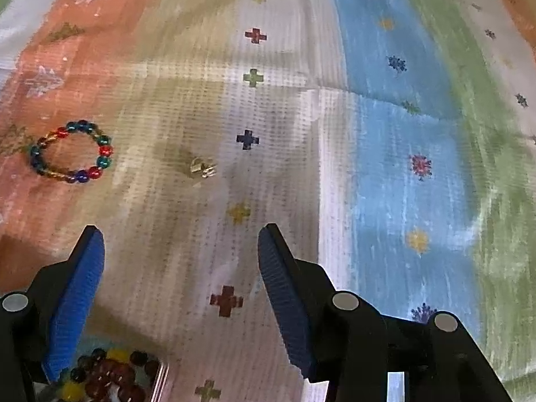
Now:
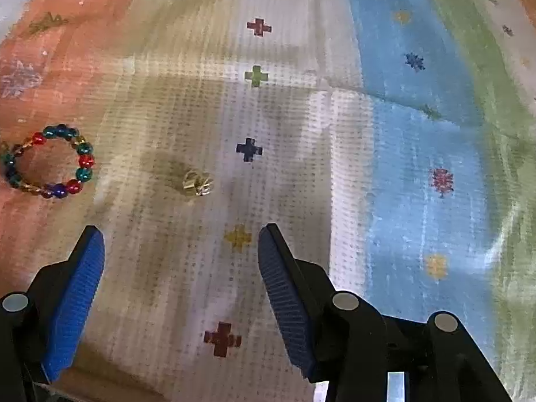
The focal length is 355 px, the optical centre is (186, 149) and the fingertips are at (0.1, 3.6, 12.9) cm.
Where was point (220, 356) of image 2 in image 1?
[225, 316]
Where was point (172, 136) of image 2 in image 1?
[180, 128]
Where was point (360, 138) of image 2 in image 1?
[345, 129]
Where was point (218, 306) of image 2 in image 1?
[222, 271]
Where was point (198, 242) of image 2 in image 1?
[204, 217]
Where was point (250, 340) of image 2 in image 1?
[251, 301]
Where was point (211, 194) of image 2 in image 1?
[215, 177]
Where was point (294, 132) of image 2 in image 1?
[287, 124]
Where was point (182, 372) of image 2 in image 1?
[191, 332]
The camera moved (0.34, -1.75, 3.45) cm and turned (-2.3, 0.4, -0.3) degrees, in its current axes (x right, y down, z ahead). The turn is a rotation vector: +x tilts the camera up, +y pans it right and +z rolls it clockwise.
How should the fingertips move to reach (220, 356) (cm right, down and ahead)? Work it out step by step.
Same point in image 1: (225, 316)
Lens distortion: too large to triangulate
Estimated depth ≈ 16.3 cm
Right of the camera ≈ 1.8 cm
Down from the camera ≈ 10.9 cm
From the fingertips = (right, down, depth) - fingertips = (1.8, 10.9, 16.3) - (0.1, 3.6, 12.9) = (1.7, 7.3, 3.4) cm
Would closing now pinch that exact spot? no
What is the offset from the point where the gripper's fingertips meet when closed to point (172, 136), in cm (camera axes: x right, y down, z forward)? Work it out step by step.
Same point in image 1: (180, 128)
Lens distortion: small
Without the rotation = (180, 128) rotated by (2.3, -0.4, 0.3) degrees = (178, 114)
Shift in y = 114 - 136 = -22 px
Pixels from centre = 114 - 149 = -35 px
Depth = (focal length × move down - pixels from centre × move ahead) / shift = (355 × (-1.75) - (-35) × 3.45) / (-22) = (-621.25 - (-120.75)) / (-22) = -500.5 / (-22) = 22.8 cm
Right of the camera = (x - centre x) × depth / focal length = (172 - 186) × 22.8 / 355 = -0.9 cm
Down from the camera = (y - centre y) × depth / focal length = (136 - 149) × 22.8 / 355 = -0.8 cm
From the fingertips = (right, down, depth) - fingertips = (-0.9, -0.8, 22.8) - (0.1, 3.6, 12.9) = (-1.0, -4.4, 9.9) cm
Would closing now pinch that exact spot? no
